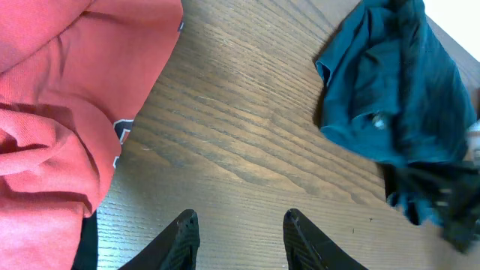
Looking at the wrist feed, should the fingers be moved up or down to point at the red cloth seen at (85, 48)?
A) down
B) up
B)
Tell me whether the red cloth is left or right of the end effector.
A) left
B) right
A)
For this image, determine the depth of the red cloth.
A) 10.4 cm
B) 26.9 cm
C) 16.7 cm
C)
